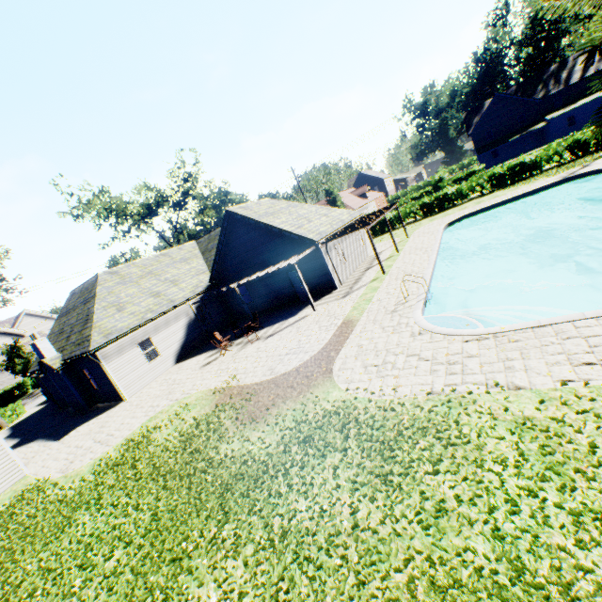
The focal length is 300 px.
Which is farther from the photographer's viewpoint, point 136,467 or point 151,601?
point 136,467

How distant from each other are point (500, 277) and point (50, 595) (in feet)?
68.2

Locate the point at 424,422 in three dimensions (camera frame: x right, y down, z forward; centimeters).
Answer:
(254, 251, 619)

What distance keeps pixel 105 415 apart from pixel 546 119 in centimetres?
6934

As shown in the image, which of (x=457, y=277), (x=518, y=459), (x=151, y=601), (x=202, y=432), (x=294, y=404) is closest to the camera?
(x=518, y=459)

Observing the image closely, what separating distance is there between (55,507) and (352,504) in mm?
9887

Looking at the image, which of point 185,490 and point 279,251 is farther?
point 279,251

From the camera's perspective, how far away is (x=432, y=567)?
12.8 ft

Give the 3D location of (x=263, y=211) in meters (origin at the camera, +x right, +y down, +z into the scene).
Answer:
(-2.68, -6.48, 21.70)

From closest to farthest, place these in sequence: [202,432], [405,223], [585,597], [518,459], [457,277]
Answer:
[585,597] < [518,459] < [202,432] < [457,277] < [405,223]

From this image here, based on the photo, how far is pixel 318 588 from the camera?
4250 mm

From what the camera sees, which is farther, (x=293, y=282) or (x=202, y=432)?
(x=293, y=282)

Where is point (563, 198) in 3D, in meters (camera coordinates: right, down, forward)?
(18.70, -7.32, 21.41)

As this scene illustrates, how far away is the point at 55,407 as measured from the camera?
955 inches

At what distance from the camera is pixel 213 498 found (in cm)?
677

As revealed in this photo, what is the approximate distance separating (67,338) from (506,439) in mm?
24043

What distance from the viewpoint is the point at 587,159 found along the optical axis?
23.4m

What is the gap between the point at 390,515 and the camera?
4684 millimetres

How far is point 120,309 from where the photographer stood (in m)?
19.3

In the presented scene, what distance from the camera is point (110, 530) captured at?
7270mm

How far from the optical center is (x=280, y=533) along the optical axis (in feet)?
17.0

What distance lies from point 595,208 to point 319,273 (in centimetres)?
1935

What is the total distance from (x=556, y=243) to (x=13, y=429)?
40690 mm
